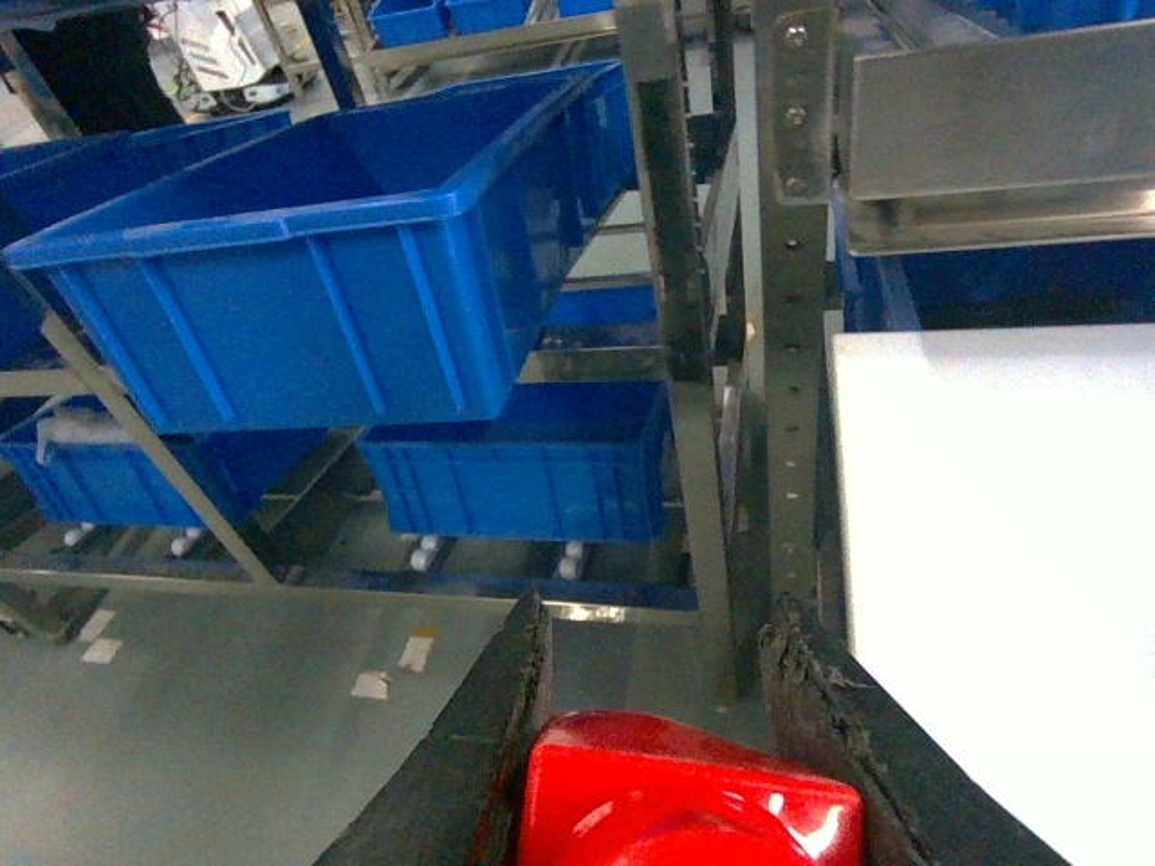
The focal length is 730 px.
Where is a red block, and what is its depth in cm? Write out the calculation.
Position in the image: (686, 794)
Edges: (526, 788), (852, 788)
Apparent size = 852 - 526 = 326 px
Actual size ≈ 3.3 cm
Distance = focal length · actual size / apparent size = 730 · 3.3 / 326 = 7.4 cm
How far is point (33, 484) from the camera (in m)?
1.249
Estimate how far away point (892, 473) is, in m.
0.388
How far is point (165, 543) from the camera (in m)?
1.511
